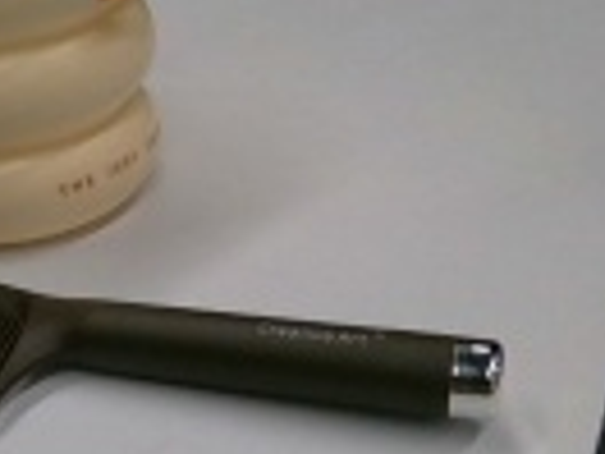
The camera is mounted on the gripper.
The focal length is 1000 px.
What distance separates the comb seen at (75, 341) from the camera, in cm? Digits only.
24.8
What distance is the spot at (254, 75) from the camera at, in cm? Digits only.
42.4
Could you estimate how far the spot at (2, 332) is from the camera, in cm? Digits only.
25.2
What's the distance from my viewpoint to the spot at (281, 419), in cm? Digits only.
24.4
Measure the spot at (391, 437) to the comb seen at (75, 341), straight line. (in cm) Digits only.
8.0
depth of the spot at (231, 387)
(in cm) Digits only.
24.3
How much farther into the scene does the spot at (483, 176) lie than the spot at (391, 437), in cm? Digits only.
11.3
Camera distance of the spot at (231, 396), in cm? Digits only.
24.9
